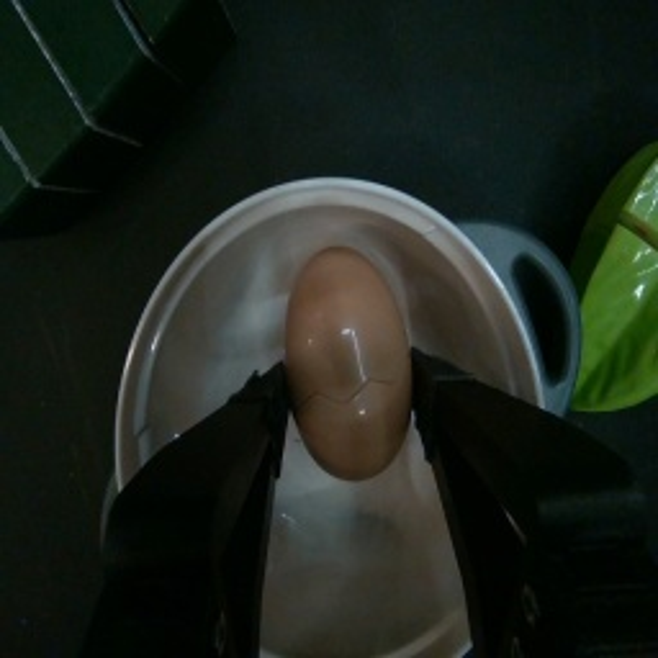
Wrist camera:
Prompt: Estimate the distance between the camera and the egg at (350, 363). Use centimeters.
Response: 11.4

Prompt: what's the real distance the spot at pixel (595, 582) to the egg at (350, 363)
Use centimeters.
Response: 6.6

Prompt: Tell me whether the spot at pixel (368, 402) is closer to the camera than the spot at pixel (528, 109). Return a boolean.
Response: true

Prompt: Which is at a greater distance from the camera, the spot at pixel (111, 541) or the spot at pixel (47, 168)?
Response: spot at pixel (47, 168)

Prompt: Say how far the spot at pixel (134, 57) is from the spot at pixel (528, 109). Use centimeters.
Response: 13.4

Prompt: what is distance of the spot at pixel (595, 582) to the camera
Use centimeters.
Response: 6.8

